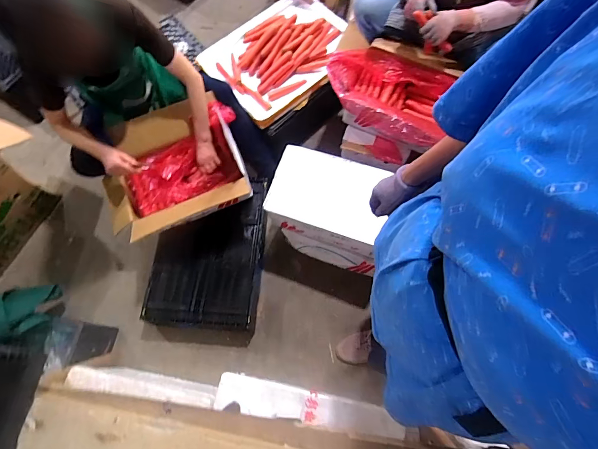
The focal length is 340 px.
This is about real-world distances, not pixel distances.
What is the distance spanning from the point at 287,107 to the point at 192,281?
2.406 ft

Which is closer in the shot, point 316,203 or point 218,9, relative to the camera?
point 316,203

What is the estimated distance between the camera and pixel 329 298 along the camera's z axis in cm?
127.5

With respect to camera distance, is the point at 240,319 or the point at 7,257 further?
the point at 7,257

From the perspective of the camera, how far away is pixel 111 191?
1.21 metres

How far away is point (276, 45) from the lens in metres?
1.35

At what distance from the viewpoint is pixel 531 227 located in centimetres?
22.1

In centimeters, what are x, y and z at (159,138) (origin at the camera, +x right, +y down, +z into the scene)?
(-48.8, -30.3, 120.9)

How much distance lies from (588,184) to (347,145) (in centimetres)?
111.4

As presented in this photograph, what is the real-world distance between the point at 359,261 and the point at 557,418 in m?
0.98

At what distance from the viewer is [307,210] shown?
109.7cm

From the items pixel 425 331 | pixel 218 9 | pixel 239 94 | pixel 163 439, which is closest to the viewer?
pixel 425 331

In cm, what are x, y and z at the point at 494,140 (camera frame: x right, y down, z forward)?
(14.6, -6.2, 25.7)

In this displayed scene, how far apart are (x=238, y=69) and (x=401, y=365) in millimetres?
1271

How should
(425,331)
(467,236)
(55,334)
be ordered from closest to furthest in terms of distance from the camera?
1. (467,236)
2. (425,331)
3. (55,334)

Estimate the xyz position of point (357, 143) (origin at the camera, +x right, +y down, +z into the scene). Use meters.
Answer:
(0.228, -0.316, 1.339)

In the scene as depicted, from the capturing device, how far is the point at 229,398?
91.1 centimetres

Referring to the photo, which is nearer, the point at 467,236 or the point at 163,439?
the point at 467,236

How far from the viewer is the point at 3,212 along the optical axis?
4.142 feet

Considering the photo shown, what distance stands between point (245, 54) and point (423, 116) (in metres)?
0.74

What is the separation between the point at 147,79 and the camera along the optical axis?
1228mm

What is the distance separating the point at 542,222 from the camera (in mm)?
215

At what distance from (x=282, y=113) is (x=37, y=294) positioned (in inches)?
41.81
